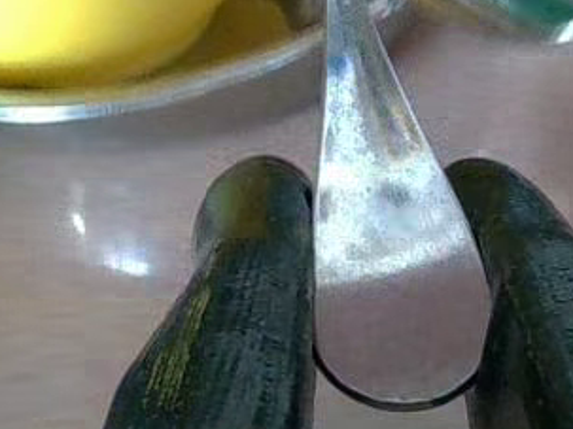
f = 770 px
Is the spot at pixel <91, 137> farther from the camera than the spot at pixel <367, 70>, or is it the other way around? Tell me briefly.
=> The spot at pixel <91, 137>, it's more distant.
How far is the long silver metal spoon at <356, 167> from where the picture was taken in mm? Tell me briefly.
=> Maybe 89 millimeters.
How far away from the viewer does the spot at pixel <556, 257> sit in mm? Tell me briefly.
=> It's roughly 73 millimeters from the lens.
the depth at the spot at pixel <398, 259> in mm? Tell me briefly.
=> That's 80 millimeters.
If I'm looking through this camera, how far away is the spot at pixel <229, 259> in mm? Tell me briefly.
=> 75 millimeters or so.
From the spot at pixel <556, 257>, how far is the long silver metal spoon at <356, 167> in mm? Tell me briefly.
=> approx 26 millimeters
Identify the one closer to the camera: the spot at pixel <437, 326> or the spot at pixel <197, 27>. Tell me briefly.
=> Pretty sure it's the spot at pixel <437, 326>.
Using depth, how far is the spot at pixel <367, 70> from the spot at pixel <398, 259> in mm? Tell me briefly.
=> About 31 millimeters.
